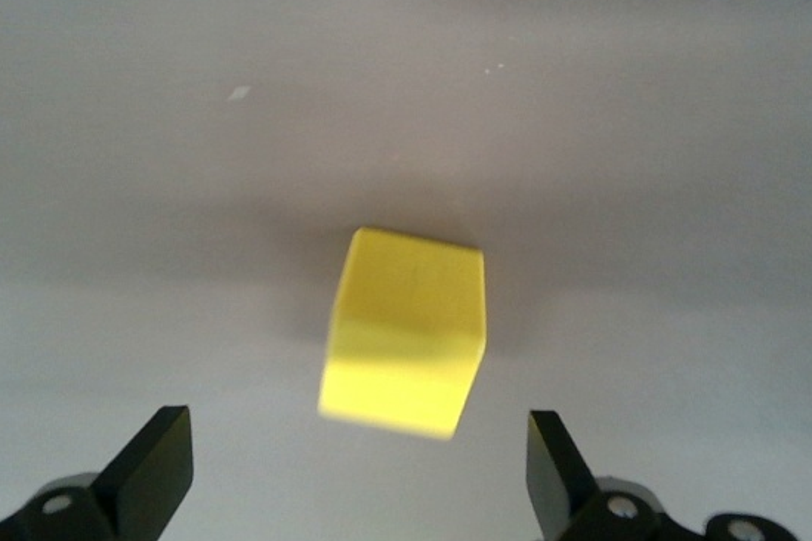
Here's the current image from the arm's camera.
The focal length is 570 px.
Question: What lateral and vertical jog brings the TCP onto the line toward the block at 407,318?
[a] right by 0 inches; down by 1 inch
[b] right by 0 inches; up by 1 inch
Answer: b

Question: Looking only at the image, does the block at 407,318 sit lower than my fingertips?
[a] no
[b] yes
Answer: a

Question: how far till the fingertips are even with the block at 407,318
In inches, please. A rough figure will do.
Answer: 1 inch

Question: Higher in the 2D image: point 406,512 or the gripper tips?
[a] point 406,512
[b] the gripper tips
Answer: b

